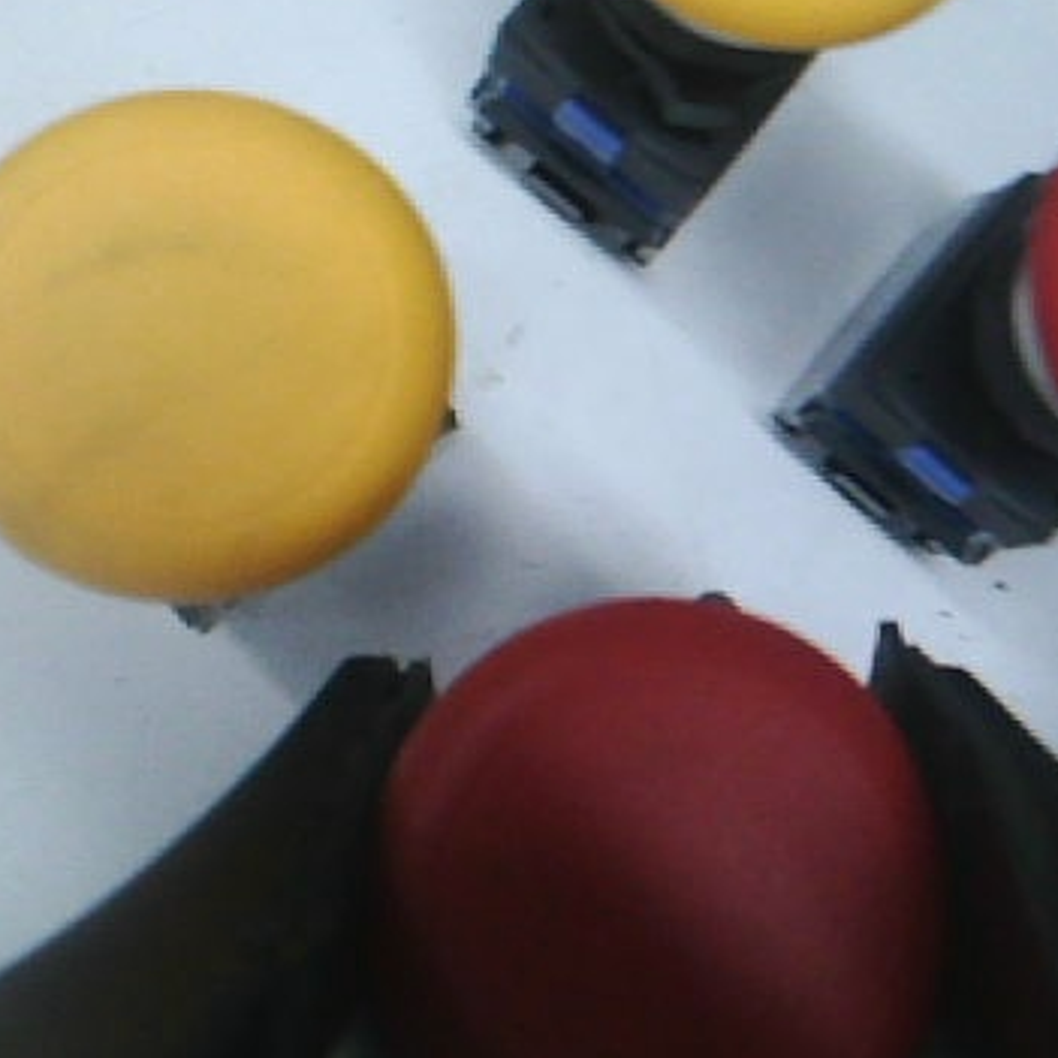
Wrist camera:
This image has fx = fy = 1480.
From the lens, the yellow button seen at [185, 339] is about 10.7 centimetres away.
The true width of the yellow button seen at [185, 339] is 3.8 centimetres.
